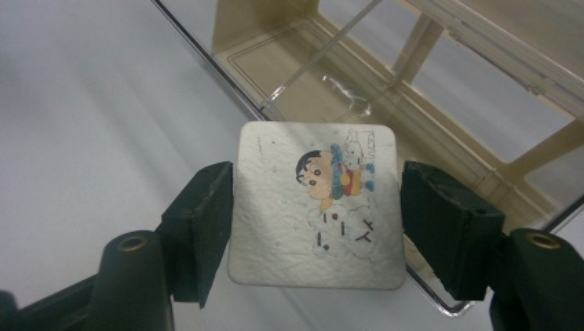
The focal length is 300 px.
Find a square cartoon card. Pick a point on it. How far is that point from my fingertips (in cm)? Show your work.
Where the fingertips would meet: pixel (315, 182), depth ≈ 11.2 cm
Square cartoon card: pixel (316, 203), depth ≈ 8.7 cm
Forward = object depth − fingertip depth = 8.7 − 11.2 = -2.5 cm
Right of the fingertips ≈ -0.2 cm
Down from the fingertips ≈ 0.5 cm
Distance = √(forward² + right² + down²) = √((-2.5)² + (-0.2)² + 0.5²) = 2.6 cm
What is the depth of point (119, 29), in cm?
28.8
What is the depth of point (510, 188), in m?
0.24
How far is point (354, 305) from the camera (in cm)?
18.6
